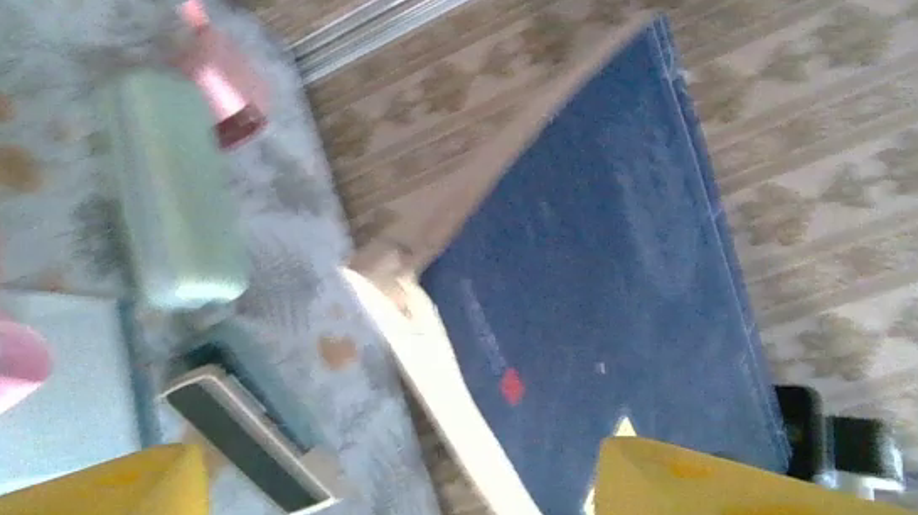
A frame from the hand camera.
A stop to keep the book at pixel x=603, y=281 from being shoved away by the gripper should go on which side of the book at pixel x=603, y=281, left or right, in the camera's view?
[A] right
[B] left
Answer:
A
Should a planner that only sees the right half of the picture be able to grasp the case at pixel x=174, y=204?
[A] yes
[B] no
Answer:
B
Of two statements, 'the case at pixel x=174, y=204 is left of the centre' and 'the case at pixel x=174, y=204 is right of the centre', which is false, the second or the first?
[A] the second
[B] the first
Answer:
A
